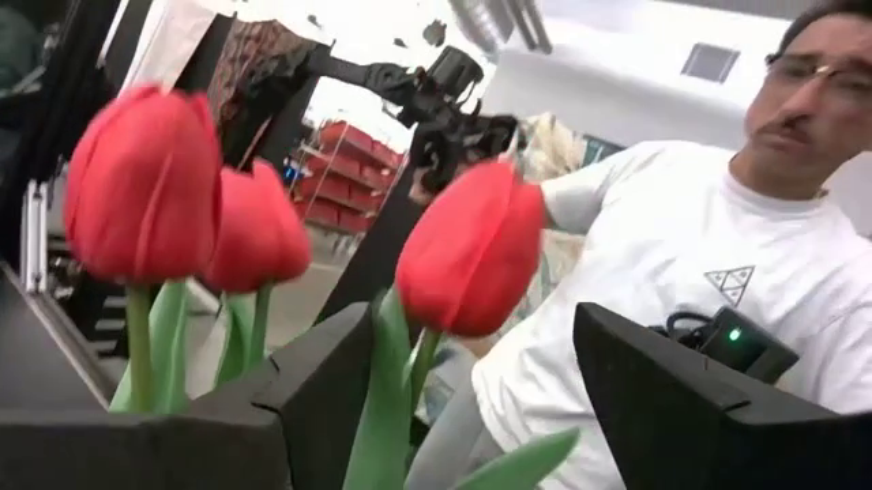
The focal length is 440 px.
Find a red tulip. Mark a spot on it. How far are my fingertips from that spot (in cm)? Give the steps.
Where the fingertips would meet: at (479, 326), depth ~ 11.0 cm
Red tulip: at (143, 183), depth ~ 9.6 cm
Forward = object depth - fingertip depth = 9.6 - 11.0 = -1.4 cm
Right of the fingertips ~ -7.5 cm
Down from the fingertips ~ -3.4 cm
Distance = sqrt(forward**2 + right**2 + down**2) = sqrt((-1.4)**2 + (-7.5)**2 + (-3.4)**2) = 8.4 cm
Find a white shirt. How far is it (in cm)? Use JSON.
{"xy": [701, 245], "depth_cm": 66.5}
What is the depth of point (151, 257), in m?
0.101
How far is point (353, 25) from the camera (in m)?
3.828
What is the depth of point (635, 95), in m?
3.160
